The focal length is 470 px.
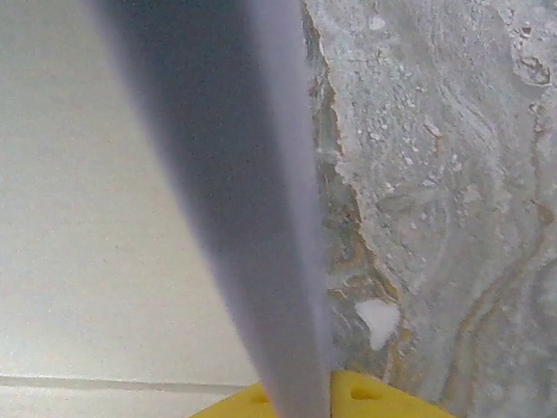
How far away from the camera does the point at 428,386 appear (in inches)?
7.20

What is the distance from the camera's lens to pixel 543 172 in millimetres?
215

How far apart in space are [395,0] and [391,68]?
0.056 m

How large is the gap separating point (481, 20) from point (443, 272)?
159 mm

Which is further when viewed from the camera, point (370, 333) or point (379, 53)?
point (379, 53)

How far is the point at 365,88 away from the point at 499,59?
2.98 inches

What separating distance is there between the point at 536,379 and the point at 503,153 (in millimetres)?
107

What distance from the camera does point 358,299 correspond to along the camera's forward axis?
205 millimetres

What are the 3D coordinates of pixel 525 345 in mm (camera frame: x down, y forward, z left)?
(56, 182, -101)

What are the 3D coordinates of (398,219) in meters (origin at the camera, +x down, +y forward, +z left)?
(0.005, 0.219, -0.058)

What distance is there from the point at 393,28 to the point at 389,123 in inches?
2.78

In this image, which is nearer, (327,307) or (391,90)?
(327,307)

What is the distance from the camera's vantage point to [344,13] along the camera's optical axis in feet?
0.947

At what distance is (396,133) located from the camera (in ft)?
0.791

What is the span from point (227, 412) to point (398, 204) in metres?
0.166

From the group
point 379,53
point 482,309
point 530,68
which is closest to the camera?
point 482,309

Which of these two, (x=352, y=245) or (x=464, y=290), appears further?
(x=352, y=245)

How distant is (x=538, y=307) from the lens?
0.617ft

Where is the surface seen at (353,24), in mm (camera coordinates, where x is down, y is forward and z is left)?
(-112, 283, -46)

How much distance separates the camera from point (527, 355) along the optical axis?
180 millimetres

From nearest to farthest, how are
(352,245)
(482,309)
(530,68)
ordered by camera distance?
(482,309)
(352,245)
(530,68)

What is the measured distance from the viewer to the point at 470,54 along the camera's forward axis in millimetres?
256

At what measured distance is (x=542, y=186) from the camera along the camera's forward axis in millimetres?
212
